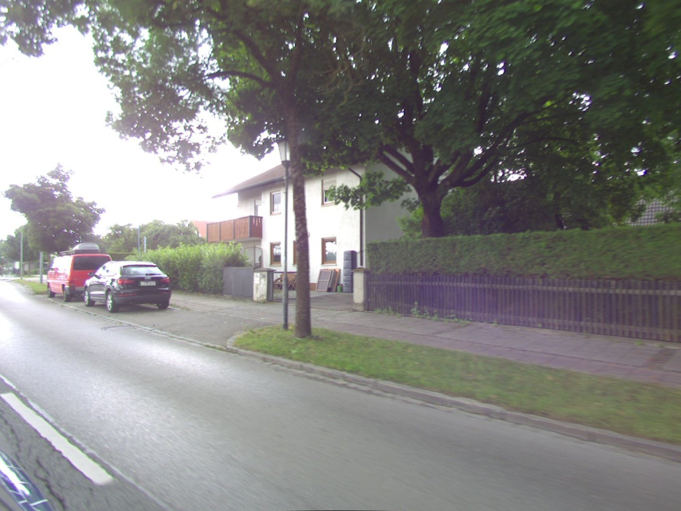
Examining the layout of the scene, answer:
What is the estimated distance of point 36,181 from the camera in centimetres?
2256

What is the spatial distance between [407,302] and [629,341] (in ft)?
16.6

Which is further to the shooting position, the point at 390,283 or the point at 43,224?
the point at 43,224

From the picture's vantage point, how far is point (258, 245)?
84.6ft

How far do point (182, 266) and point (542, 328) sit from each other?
17008mm

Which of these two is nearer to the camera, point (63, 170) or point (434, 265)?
point (434, 265)

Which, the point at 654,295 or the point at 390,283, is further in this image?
the point at 390,283

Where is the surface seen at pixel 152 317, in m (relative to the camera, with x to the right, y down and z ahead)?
(-5.62, 1.79, 12.70)

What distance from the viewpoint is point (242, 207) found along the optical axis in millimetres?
27196

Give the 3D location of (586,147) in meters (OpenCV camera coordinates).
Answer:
(7.00, -2.97, 12.04)

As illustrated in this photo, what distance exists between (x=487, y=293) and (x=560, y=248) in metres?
1.89

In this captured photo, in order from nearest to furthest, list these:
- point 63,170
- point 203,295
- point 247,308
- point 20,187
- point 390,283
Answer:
1. point 390,283
2. point 247,308
3. point 203,295
4. point 20,187
5. point 63,170

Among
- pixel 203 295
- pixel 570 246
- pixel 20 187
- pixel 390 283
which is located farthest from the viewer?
pixel 20 187

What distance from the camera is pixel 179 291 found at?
70.9 feet

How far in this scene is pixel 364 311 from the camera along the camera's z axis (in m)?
12.2

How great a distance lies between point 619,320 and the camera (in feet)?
25.3

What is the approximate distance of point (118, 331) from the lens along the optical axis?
395 inches

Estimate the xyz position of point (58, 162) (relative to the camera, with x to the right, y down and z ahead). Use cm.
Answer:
(-1586, -508, 2385)

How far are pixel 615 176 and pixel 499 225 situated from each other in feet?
12.0

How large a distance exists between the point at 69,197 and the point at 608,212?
82.7 ft

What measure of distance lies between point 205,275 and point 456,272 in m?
12.7

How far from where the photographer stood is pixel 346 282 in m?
18.4

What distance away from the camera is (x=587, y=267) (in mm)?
8114
